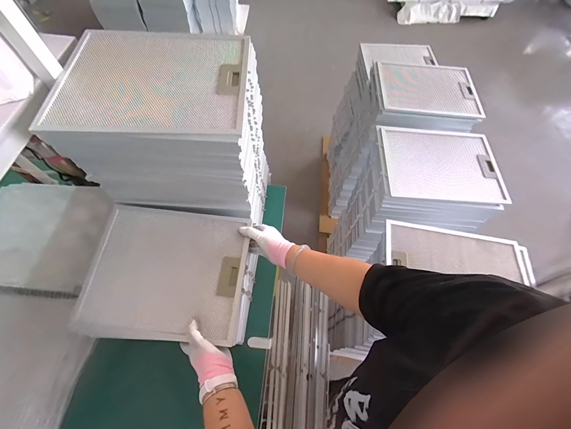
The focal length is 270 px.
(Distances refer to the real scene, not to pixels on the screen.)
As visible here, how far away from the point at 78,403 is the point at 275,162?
154.3 cm

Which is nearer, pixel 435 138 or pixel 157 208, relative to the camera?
pixel 157 208

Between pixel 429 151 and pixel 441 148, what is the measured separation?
3.8 cm

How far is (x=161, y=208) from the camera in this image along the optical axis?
651mm

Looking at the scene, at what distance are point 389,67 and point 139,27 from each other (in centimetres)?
197.9

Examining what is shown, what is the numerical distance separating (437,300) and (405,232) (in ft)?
1.350

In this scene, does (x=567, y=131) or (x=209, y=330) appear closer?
(x=209, y=330)

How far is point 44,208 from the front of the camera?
2.483 ft

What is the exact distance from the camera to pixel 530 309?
0.732 ft

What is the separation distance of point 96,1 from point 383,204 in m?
2.388

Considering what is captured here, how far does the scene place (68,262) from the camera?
697 millimetres

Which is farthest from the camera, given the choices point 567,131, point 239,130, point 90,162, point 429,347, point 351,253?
point 567,131

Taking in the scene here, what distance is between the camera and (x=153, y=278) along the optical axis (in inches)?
26.56

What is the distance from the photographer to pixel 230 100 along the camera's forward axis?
1.557 ft

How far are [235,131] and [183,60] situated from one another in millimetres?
219

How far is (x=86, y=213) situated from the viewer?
0.756 metres

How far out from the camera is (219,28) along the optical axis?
7.382 feet

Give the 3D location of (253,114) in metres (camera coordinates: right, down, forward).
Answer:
(-0.073, -0.227, 0.611)

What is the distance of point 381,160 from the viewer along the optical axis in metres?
0.814

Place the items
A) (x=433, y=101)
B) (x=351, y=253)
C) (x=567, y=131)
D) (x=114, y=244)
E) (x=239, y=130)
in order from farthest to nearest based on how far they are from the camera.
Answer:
1. (x=567, y=131)
2. (x=351, y=253)
3. (x=433, y=101)
4. (x=114, y=244)
5. (x=239, y=130)

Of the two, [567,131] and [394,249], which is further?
[567,131]

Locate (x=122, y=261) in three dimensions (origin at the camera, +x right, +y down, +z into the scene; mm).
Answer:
(-387, 112, 643)

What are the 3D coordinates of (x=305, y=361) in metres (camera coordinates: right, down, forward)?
(0.061, 0.453, 0.831)
